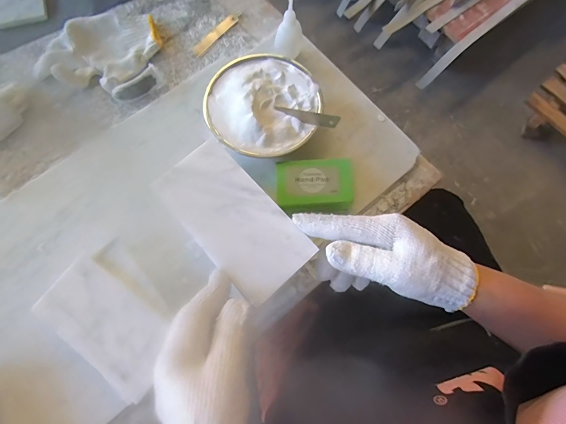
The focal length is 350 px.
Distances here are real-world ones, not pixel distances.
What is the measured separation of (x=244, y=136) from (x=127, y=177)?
15.6 centimetres

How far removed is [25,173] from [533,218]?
1677mm

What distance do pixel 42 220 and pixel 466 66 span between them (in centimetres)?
169.4

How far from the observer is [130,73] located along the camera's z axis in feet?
1.66

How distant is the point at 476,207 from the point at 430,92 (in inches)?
21.89

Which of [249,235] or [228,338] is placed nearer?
[228,338]

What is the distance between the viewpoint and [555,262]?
1.39 m

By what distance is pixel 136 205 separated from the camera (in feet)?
1.40

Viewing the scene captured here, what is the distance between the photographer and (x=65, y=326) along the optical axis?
0.36 m

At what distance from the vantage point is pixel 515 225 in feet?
4.69

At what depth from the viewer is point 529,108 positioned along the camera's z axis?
1516mm

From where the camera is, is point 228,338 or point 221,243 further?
point 221,243

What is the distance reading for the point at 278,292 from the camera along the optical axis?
0.43 m

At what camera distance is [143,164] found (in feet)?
1.47

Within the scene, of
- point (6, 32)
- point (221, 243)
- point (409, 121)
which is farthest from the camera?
point (409, 121)

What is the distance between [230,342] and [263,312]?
0.559 feet

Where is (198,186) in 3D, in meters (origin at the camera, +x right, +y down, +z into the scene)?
(-0.080, -0.025, 0.327)

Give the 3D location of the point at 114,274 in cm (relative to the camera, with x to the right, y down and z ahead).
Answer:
(-18.4, 6.9, 38.0)

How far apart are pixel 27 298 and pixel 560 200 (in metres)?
1.79

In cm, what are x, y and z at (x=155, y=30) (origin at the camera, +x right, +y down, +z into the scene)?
(-18.9, -27.0, 51.5)

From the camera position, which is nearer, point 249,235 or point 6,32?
point 249,235

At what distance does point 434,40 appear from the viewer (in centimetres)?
147.4

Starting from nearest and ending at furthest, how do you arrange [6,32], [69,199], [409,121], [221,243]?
[221,243] → [69,199] → [6,32] → [409,121]
